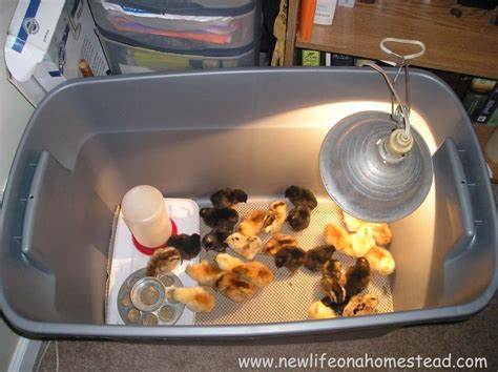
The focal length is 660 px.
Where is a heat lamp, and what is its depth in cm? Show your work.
Location: (378, 156)
Opposite edges: (368, 219), (399, 40)
Size in pixels = √((399 − 368)² + (219 − 40)²) = 182 px
Physical size ≈ 31.8 cm
Depth = focal length × physical size / size in pixels = 660 × 31.8 / 182 = 115.3 cm
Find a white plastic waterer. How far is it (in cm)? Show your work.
Location: (147, 215)
Opposite edges: (135, 187), (159, 247)
Size in pixels = √((159 − 135)² + (247 − 187)²) = 65 px
Physical size ≈ 15.2 cm
Depth = focal length × physical size / size in pixels = 660 × 15.2 / 65 = 154.3 cm
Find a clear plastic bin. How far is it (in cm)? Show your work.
Location: (165, 60)
Opposite edges: (107, 57), (253, 63)
Size in pixels = √((253 − 107)² + (63 − 57)²) = 146 px
Physical size ≈ 34.7 cm
Depth = focal length × physical size / size in pixels = 660 × 34.7 / 146 = 156.9 cm
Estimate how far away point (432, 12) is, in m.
1.61
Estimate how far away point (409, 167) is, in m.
1.15
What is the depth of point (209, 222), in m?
1.70
